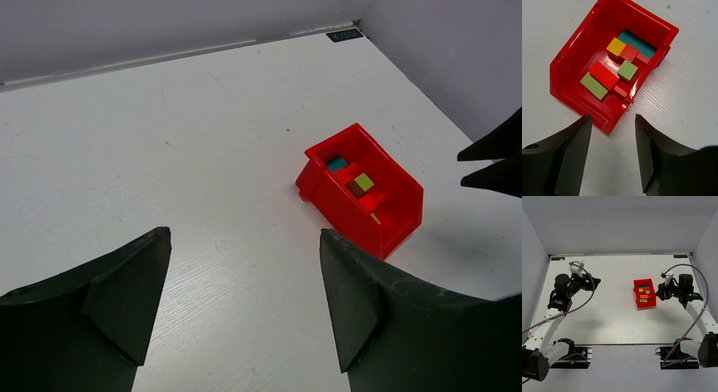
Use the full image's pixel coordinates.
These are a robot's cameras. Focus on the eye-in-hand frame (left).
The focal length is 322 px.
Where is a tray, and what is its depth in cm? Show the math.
Location: (399, 220)
Endpoints: (315, 144), (406, 237)
Size in the image = √((406 − 315)² + (237 − 144)²) = 130 px
Real size ≈ 19.0 cm
Distance from the camera = focal length × real size / size in the image = 322 × 19.0 / 130 = 47.1 cm
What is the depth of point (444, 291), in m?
0.076
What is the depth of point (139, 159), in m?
0.454
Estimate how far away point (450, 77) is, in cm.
71.4
